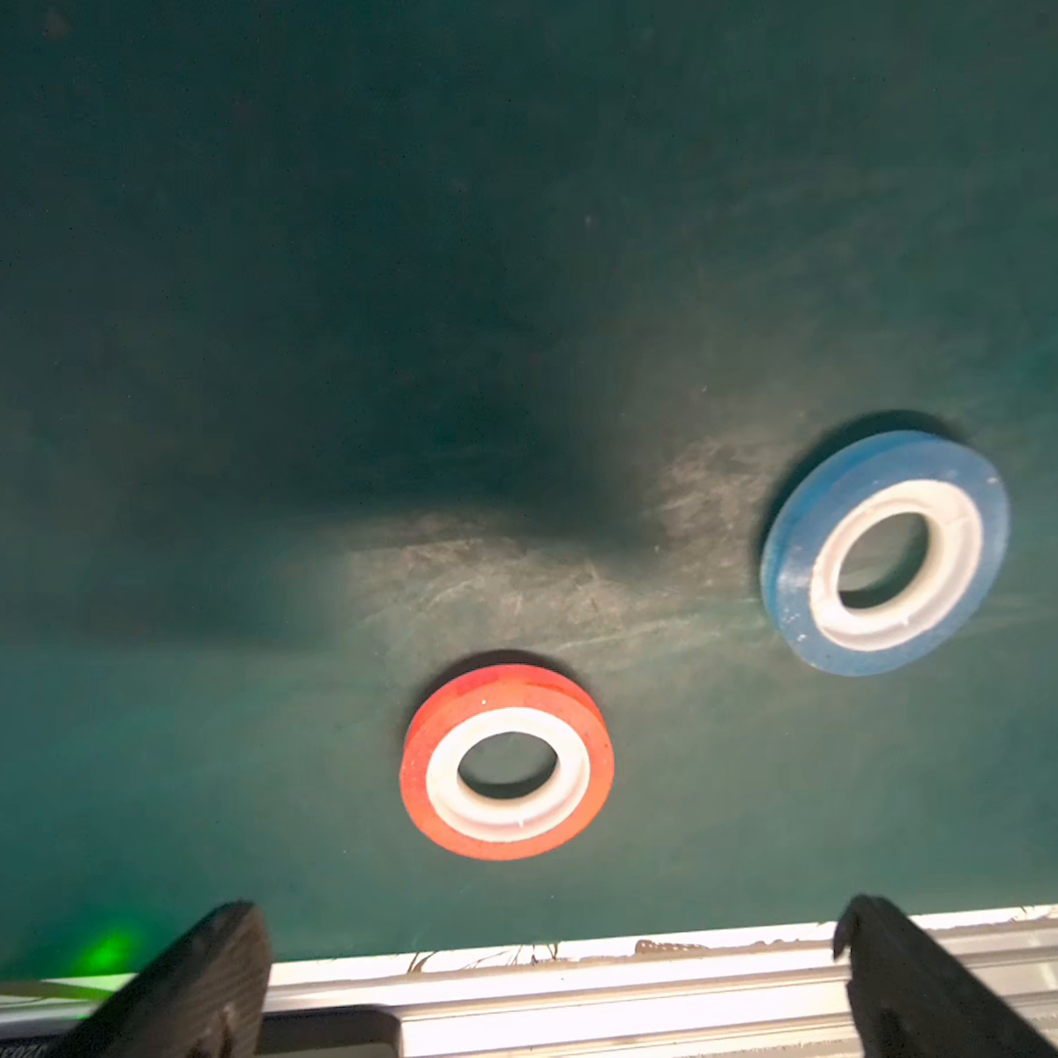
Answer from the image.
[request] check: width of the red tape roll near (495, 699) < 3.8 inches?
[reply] Yes.
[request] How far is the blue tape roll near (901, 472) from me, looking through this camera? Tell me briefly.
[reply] 4.9 inches from the camera.
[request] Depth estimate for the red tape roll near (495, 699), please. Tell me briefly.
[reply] 5.4 inches, roughly.
